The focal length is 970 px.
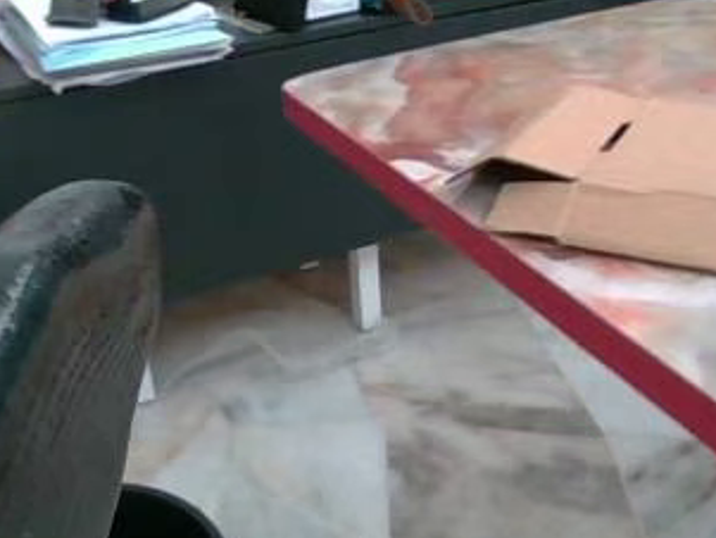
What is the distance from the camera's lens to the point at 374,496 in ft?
4.22

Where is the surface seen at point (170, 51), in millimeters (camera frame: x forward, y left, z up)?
(1093, 217, 249)

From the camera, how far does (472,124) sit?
0.48 metres

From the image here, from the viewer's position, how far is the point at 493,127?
475 mm

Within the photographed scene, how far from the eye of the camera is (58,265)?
7.3 cm

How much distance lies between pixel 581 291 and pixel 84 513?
0.908ft

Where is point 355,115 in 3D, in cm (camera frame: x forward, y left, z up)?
(50.9, 0.2, 8.2)

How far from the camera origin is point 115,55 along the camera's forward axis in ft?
3.53

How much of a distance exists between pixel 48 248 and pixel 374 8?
1268 millimetres

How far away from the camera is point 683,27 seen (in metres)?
0.61

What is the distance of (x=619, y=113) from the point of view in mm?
442

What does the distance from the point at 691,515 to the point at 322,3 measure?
817 mm

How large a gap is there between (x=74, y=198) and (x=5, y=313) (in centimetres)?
2.3

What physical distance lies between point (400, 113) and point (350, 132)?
3.4 centimetres

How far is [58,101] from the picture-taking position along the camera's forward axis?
1119 mm

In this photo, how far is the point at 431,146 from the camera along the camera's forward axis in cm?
46.0

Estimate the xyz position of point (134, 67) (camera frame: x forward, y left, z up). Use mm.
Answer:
(1104, 260, 232)
